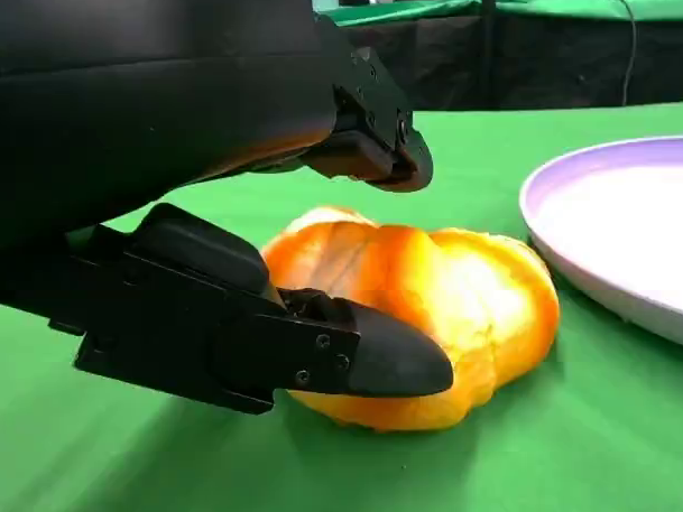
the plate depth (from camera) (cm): 22
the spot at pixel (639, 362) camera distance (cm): 14
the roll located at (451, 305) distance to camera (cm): 11
